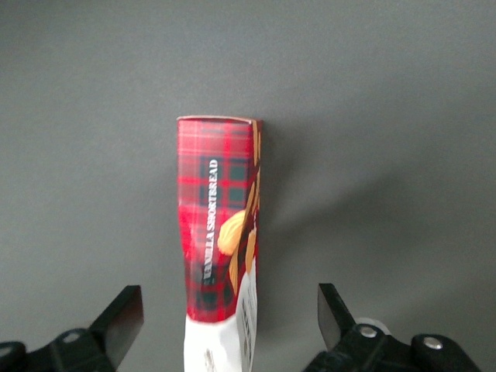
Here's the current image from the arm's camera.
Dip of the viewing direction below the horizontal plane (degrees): 78
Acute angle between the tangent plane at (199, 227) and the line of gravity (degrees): 85
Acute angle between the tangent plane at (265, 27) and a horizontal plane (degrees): 0
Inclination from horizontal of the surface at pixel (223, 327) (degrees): 27
